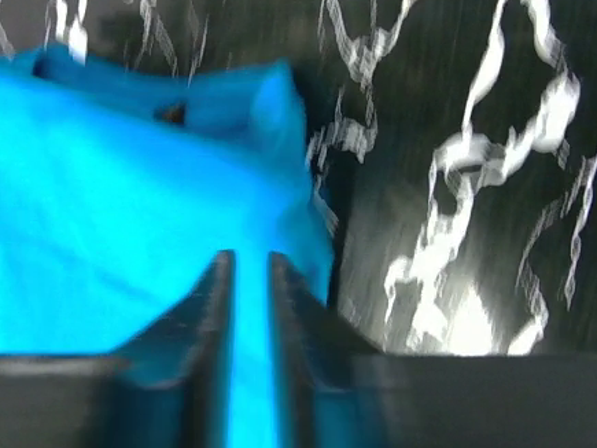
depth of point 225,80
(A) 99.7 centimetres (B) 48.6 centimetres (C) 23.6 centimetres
C
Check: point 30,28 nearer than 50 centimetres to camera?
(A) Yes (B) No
A
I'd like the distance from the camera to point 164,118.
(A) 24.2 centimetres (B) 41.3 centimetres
A
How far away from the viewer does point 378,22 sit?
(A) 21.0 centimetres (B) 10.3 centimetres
A
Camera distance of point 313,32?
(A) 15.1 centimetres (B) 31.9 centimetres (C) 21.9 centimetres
C
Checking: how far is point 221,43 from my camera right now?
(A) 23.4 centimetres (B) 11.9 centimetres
A
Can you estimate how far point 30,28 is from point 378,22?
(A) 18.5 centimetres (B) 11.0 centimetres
A
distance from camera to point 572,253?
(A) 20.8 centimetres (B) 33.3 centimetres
A
